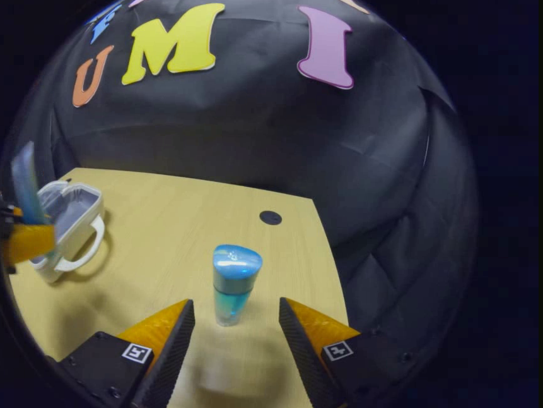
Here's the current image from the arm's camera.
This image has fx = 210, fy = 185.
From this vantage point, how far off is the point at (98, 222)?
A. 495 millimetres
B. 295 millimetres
B.
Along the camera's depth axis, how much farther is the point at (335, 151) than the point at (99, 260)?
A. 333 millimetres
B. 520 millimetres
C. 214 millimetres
A.
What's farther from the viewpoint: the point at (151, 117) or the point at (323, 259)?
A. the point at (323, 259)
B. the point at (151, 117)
B.
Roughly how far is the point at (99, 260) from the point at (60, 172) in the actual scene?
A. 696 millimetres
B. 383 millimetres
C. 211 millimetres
A.
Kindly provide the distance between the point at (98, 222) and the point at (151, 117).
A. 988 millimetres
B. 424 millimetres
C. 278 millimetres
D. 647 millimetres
B.
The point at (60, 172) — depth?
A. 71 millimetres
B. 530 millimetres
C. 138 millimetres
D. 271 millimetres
B.
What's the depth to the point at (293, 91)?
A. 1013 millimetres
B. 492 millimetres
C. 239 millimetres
B.
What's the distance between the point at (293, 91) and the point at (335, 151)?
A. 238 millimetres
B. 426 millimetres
A.
